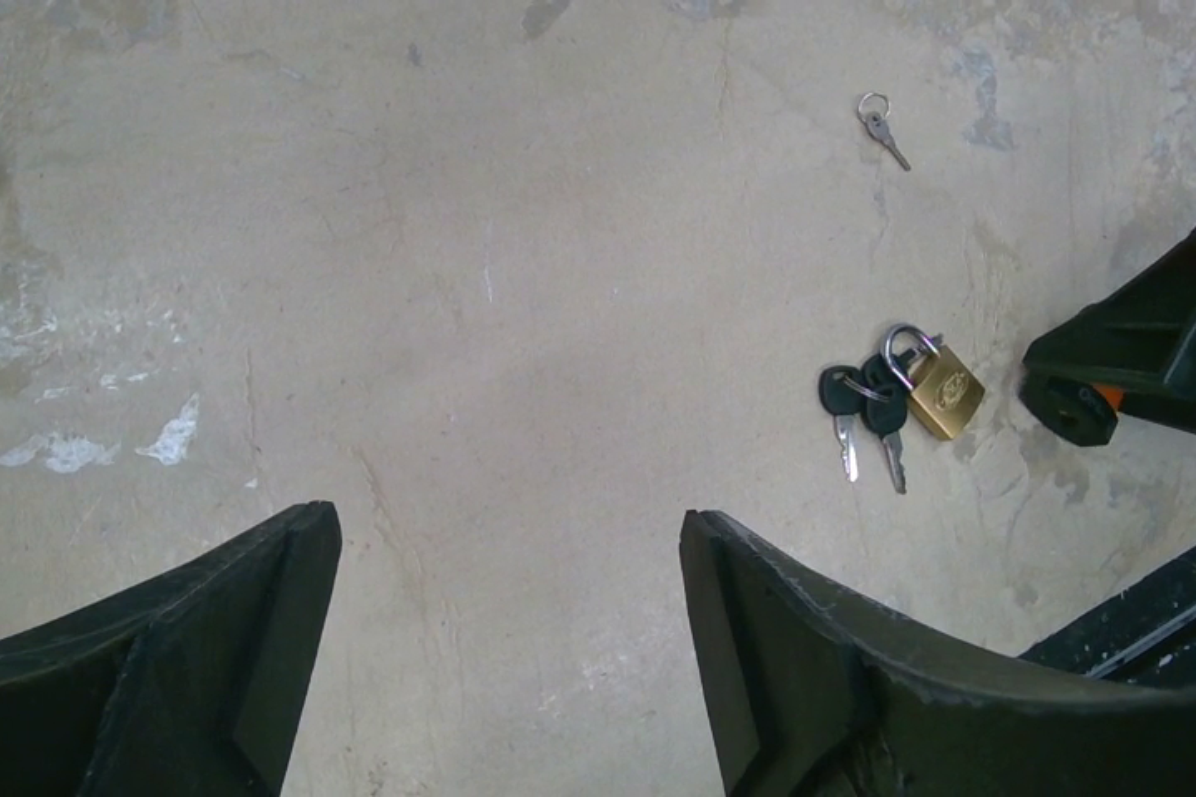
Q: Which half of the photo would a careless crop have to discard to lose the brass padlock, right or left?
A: right
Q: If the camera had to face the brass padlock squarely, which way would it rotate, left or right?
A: right
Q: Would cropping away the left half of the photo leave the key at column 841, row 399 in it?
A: yes
